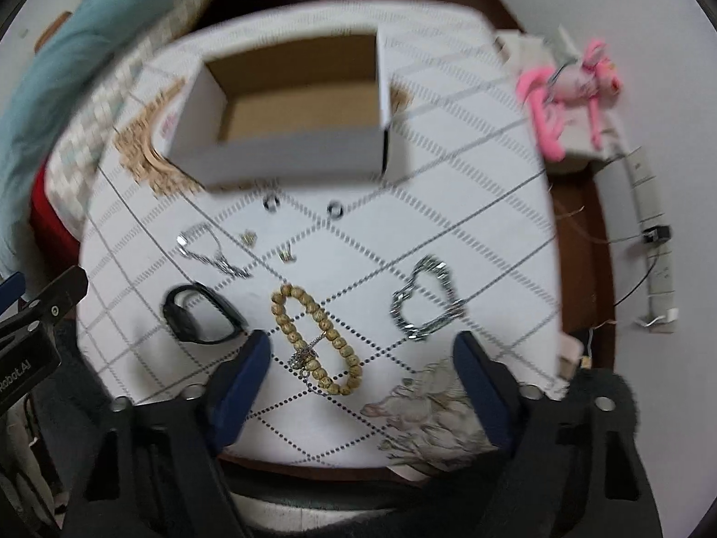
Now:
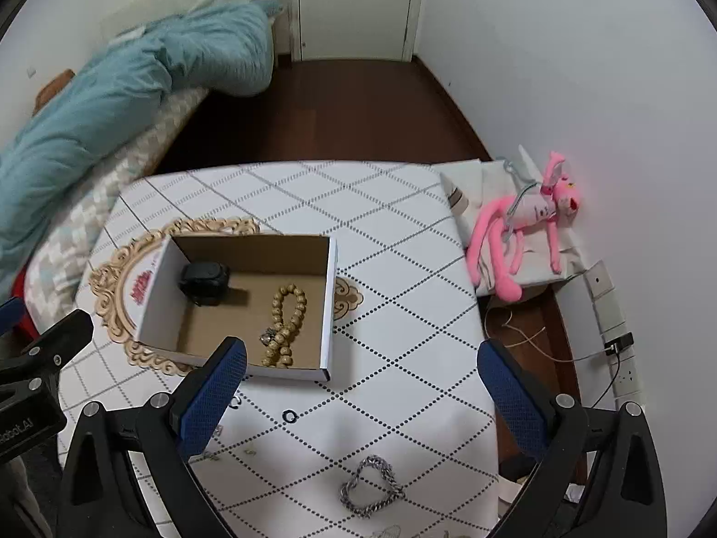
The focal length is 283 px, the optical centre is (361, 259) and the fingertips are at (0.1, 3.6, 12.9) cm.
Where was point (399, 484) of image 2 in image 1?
[459, 297]
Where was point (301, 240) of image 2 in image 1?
[344, 39]
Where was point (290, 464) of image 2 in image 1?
[333, 271]
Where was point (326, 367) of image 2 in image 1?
[388, 128]
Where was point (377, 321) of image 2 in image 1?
[431, 121]
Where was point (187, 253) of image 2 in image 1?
[219, 79]
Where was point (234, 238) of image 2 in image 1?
[269, 48]
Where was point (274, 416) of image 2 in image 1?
[317, 212]
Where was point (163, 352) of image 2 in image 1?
[197, 163]
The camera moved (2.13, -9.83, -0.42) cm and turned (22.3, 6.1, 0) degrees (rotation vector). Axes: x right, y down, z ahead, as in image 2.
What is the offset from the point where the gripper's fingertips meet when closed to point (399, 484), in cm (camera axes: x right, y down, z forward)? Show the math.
In image 1: (459, 297)
Lens distortion: too large to triangulate
Depth ≈ 20.2 cm
Right of the camera ≈ 3.6 cm
Down from the camera ≈ 21.2 cm
Offset = (right, down, depth) - fingertips = (3.6, 21.2, 20.2) - (0.1, 3.6, 12.9) = (3.5, 17.6, 7.3) cm
Between the fingers? no
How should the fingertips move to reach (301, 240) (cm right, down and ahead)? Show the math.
In image 1: (344, 39)
Lens distortion: too large to triangulate
Depth ≈ 26.2 cm
Right of the camera = (x - centre x) * depth / focal length = (301 - 361) * 26.2 / 283 = -5.6 cm
Down from the camera = (y - centre y) * depth / focal length = (240 - 259) * 26.2 / 283 = -1.8 cm
Offset = (right, down, depth) - fingertips = (-5.6, -1.8, 26.2) - (0.1, 3.6, 12.9) = (-5.7, -5.4, 13.3) cm
Between the fingers? no
